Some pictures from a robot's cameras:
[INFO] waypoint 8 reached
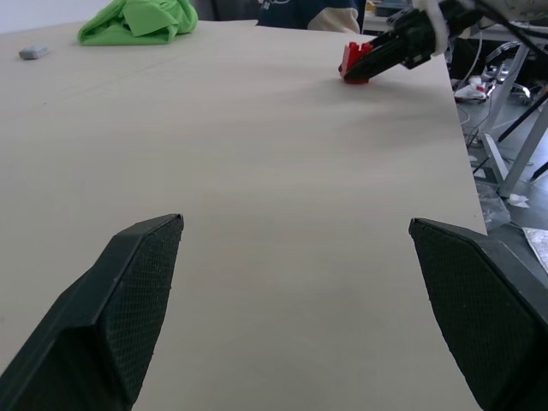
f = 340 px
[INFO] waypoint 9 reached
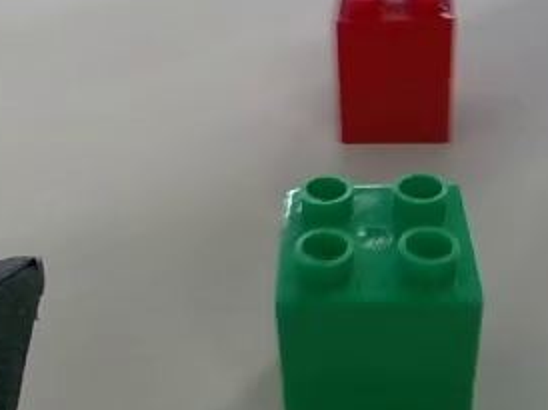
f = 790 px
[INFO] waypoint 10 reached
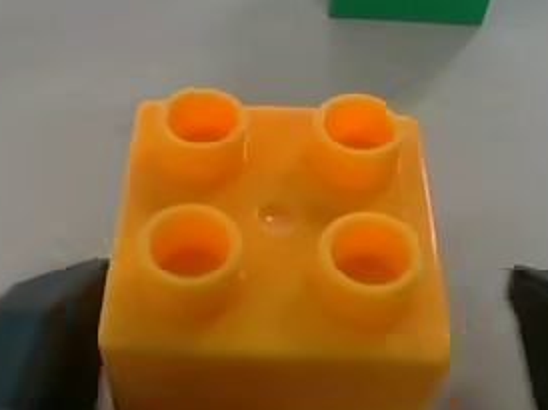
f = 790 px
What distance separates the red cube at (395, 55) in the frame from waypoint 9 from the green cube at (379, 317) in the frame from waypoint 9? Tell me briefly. About 0.11 m, straight-line.
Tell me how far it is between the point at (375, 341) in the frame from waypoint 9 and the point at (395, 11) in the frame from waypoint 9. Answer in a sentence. They're about 0.12 m apart.
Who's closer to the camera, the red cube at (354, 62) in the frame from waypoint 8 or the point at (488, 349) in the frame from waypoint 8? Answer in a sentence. The point at (488, 349) in the frame from waypoint 8 is nearer.
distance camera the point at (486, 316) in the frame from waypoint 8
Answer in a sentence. The depth is 0.07 m.
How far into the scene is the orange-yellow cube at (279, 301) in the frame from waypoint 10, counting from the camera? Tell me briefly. About 0.08 m from the camera.
